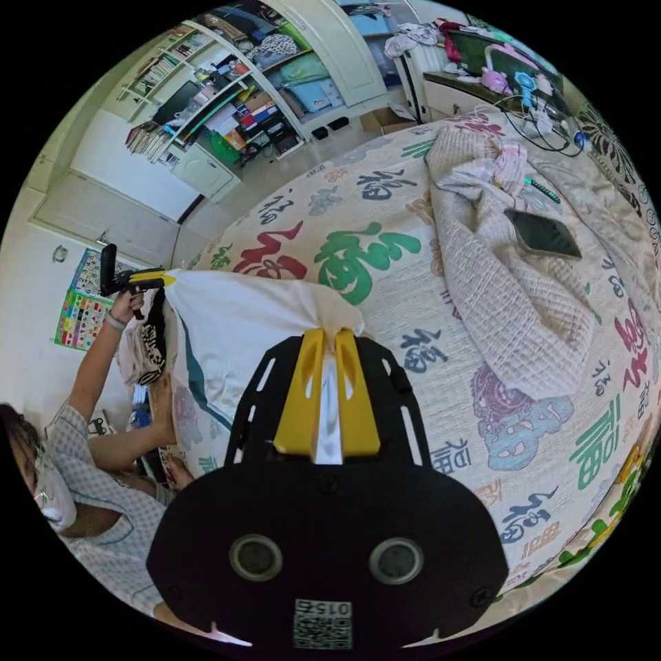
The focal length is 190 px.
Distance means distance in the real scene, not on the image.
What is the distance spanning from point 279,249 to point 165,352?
1.927 ft

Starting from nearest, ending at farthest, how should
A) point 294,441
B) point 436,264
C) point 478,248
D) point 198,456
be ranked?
point 294,441 → point 478,248 → point 436,264 → point 198,456

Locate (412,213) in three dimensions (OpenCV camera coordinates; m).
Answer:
(0.147, -0.213, 0.285)

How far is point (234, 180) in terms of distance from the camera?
58.95 inches

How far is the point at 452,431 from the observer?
21.5 cm

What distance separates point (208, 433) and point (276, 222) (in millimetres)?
561

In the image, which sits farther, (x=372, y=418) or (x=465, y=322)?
(x=465, y=322)

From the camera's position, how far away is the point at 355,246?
0.312 metres

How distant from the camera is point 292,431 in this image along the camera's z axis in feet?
0.209

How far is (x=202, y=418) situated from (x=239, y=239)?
50.3cm

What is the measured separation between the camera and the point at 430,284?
10.43 inches

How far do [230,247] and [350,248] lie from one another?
39.2cm

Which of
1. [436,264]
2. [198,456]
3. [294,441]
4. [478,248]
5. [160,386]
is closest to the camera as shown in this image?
[294,441]

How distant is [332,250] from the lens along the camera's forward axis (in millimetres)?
333

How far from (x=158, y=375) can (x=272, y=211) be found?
0.705m

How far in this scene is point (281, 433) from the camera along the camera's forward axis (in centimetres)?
6.3

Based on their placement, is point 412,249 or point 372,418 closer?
point 372,418

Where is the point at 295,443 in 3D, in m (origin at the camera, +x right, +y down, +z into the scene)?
(-0.012, 0.037, 0.060)

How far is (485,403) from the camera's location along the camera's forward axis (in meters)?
0.205

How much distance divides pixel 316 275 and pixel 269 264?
138 millimetres

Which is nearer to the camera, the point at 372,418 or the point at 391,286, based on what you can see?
the point at 372,418

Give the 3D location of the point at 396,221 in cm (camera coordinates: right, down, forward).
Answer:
(11.9, -19.7, 29.3)

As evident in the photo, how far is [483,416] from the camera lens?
202 millimetres
